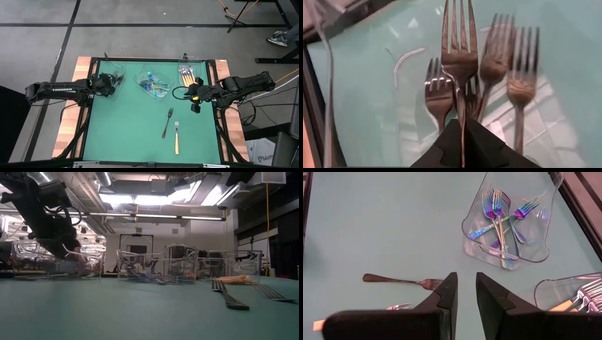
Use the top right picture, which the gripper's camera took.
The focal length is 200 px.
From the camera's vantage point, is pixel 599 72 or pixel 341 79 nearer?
pixel 599 72

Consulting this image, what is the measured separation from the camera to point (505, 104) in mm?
186

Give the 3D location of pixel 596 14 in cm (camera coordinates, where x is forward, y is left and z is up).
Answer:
(21.1, -14.8, 7.1)

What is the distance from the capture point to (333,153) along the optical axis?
18.8cm

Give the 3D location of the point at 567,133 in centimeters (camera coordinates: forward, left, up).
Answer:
(16.9, -9.8, -4.2)

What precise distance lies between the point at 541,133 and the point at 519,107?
28 millimetres

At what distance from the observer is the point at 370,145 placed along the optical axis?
0.190 meters

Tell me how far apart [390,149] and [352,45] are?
147 millimetres

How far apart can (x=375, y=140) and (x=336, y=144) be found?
43 millimetres

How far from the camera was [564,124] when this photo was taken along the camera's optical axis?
0.564ft

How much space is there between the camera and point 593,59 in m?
0.192

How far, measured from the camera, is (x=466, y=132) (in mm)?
88

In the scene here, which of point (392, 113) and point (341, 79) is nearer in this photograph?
point (392, 113)

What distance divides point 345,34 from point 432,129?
18.1cm

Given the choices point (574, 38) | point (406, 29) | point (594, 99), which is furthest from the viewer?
point (406, 29)

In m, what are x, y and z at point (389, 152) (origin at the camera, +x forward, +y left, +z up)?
(0.185, 0.062, -0.067)

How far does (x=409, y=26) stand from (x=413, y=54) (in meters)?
0.045

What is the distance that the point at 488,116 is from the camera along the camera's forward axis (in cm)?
18.3

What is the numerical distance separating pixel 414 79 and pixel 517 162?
0.165 metres

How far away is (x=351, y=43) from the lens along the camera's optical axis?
250mm

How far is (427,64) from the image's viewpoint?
21.6cm

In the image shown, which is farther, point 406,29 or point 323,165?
point 406,29

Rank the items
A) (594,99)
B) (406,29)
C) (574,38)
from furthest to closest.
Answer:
(406,29) > (574,38) > (594,99)
